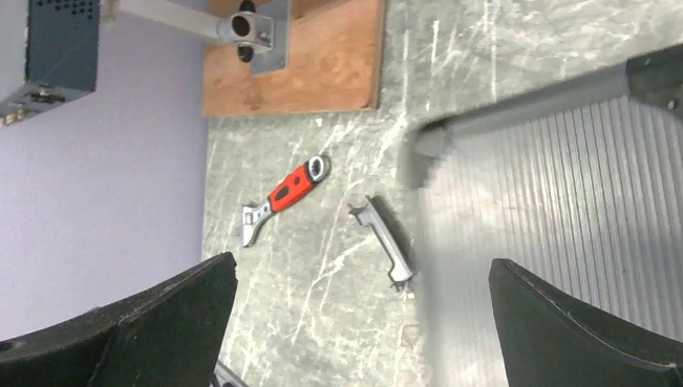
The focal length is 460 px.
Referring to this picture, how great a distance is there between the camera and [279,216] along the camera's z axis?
0.677m

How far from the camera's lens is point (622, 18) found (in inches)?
12.81

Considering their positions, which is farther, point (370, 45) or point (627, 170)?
point (370, 45)

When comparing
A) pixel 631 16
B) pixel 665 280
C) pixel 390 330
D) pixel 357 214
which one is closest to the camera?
pixel 665 280

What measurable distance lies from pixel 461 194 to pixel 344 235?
267 millimetres

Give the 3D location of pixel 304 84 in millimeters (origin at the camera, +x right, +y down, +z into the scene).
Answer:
(-47, -144, 612)

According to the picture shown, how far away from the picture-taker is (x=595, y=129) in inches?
9.88

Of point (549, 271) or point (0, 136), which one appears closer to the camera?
point (549, 271)

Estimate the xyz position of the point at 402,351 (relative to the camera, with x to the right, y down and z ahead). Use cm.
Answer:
(6.7, 17.4, 49.1)

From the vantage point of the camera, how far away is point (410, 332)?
482 millimetres

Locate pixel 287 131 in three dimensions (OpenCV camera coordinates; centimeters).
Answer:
(-7.5, -8.8, 66.1)

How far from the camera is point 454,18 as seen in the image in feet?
1.452

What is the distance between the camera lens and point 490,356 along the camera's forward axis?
29.6 centimetres

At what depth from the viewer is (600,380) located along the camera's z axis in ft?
0.232

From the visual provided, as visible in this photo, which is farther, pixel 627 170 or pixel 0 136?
pixel 0 136

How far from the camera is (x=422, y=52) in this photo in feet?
1.554

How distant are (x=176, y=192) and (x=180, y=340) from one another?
82.9 centimetres

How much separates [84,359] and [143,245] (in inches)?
33.80

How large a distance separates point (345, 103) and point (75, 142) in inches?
19.42

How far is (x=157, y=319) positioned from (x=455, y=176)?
25.3cm

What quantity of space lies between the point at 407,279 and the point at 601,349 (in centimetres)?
41.8

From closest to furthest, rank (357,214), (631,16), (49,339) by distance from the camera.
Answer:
(49,339)
(631,16)
(357,214)

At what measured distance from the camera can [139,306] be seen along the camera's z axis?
0.100 meters
